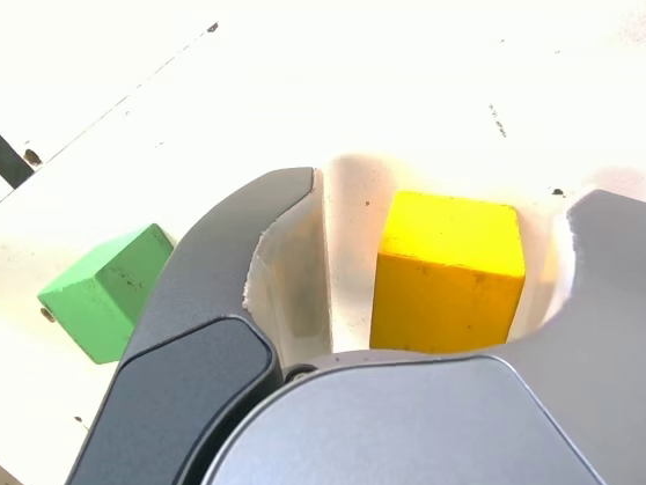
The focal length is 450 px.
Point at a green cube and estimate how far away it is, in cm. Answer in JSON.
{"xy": [96, 298], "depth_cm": 17.2}
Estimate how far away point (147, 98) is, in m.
0.17
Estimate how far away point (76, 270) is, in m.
0.19
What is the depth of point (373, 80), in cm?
14.3
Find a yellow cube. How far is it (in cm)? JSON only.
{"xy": [452, 263], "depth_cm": 12.0}
